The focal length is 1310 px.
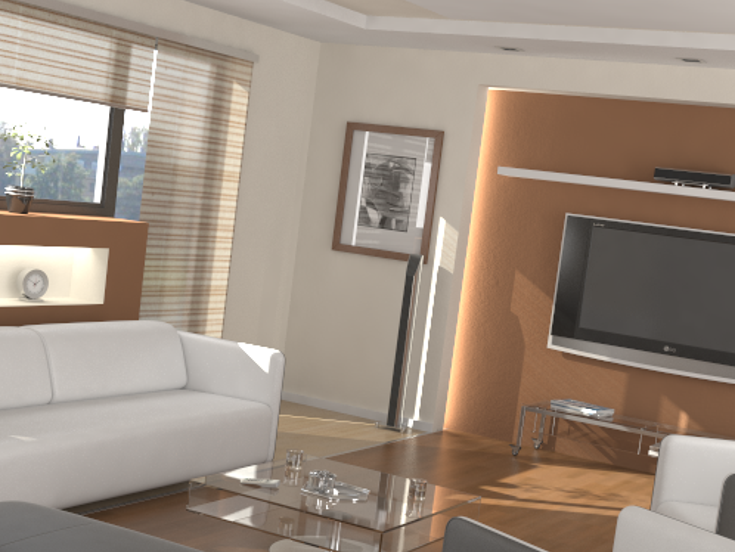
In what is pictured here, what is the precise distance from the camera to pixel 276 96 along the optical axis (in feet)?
28.7

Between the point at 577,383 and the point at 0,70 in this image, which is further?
the point at 577,383

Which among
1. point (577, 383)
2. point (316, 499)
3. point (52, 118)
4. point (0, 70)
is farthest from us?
point (577, 383)

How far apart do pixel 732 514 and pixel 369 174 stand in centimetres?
451

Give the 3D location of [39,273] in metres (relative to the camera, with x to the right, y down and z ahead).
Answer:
(-1.77, -0.01, 7.03)

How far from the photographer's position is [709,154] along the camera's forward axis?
8.09m

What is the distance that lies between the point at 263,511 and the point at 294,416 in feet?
10.7

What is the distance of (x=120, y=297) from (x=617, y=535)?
13.3ft

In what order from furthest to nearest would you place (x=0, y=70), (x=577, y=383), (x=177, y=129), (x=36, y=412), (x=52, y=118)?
(x=577, y=383), (x=177, y=129), (x=52, y=118), (x=0, y=70), (x=36, y=412)

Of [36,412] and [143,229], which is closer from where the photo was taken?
[36,412]

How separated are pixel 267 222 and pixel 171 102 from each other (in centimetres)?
137

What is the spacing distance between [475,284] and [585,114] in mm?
1330

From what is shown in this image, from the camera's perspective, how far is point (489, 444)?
8.51 meters

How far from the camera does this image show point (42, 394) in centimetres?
606

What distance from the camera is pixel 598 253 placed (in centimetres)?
833

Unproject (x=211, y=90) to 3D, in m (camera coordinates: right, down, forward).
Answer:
(-0.96, -1.13, 8.09)

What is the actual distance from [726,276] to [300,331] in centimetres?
296

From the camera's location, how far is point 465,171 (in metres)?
8.61

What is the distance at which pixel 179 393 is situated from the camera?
22.5 feet

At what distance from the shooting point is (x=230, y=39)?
822cm

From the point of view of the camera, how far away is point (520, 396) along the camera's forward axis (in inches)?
342

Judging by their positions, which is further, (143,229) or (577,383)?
(577,383)

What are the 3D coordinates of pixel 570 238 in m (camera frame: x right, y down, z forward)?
(1.30, -0.24, 8.42)
